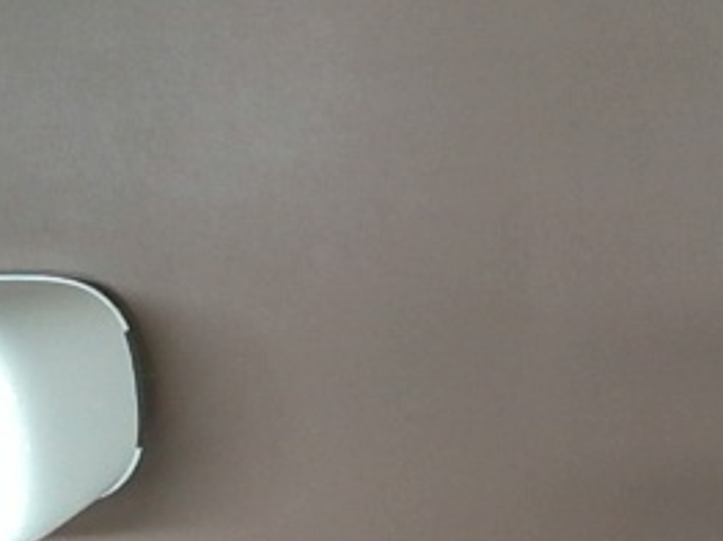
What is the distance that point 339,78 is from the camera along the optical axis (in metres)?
0.628

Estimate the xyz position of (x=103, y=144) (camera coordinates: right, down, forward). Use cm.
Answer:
(-14.8, -7.1, 64.7)

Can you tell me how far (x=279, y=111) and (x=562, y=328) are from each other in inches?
8.10

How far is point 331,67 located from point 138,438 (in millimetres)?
248

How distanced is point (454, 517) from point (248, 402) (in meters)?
0.143

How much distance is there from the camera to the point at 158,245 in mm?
646

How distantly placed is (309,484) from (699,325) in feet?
0.828

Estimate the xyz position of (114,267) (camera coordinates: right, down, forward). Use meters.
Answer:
(-0.145, 0.000, 0.650)

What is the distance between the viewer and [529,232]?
0.620 meters

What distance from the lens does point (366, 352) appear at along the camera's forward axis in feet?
2.085

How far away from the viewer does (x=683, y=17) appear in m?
0.604

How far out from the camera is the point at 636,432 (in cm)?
61.9

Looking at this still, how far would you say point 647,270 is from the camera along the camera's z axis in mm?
614

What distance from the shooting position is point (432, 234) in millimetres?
627

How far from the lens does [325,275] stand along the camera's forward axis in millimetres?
635

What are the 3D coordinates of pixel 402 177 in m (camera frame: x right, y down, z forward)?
(0.025, -0.052, 0.627)

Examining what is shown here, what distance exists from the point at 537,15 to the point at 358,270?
17.6cm

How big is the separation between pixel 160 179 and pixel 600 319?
26.9cm
